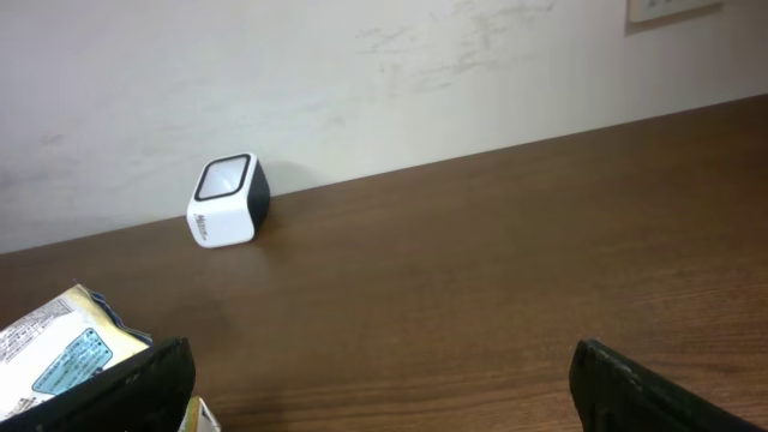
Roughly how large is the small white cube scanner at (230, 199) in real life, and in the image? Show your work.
True span ≈ 11.6 cm
Edges: (187, 208), (269, 193)
Span in pixels = √((269 - 187)² + (208 - 193)²) = 83 px
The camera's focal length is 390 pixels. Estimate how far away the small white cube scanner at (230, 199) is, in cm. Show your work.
Distance = focal length × true span / span in pixels = 390 × 11.6 / 83 = 54.5 cm
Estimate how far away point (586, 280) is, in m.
0.329
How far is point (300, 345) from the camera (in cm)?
34.3
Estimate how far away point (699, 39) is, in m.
0.525
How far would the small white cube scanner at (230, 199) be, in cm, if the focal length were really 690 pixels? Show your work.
Distance = focal length × true span / span in pixels = 690 × 11.6 / 83 = 96.4 cm
